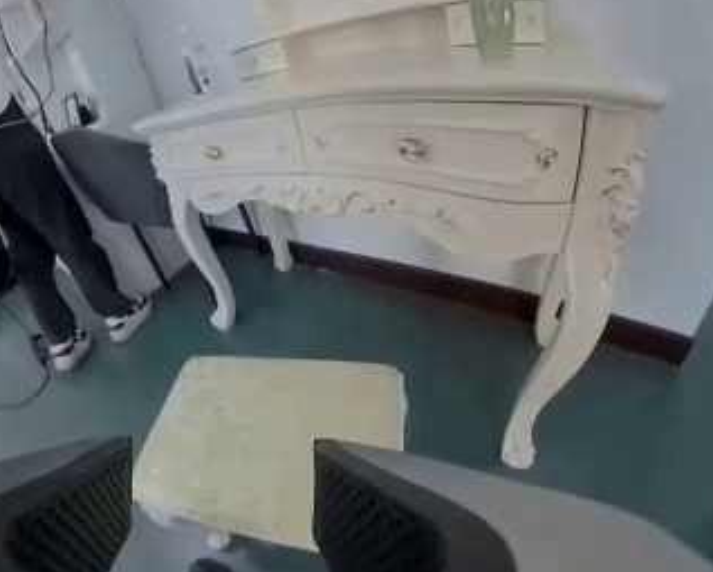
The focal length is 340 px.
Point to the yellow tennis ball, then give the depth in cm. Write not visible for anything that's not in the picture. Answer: not visible
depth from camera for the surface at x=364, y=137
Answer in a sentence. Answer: The surface at x=364, y=137 sits about 47.8 cm away.
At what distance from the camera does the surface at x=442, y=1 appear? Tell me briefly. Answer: 53.0 cm or so.
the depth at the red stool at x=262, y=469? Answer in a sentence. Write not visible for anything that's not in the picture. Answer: not visible
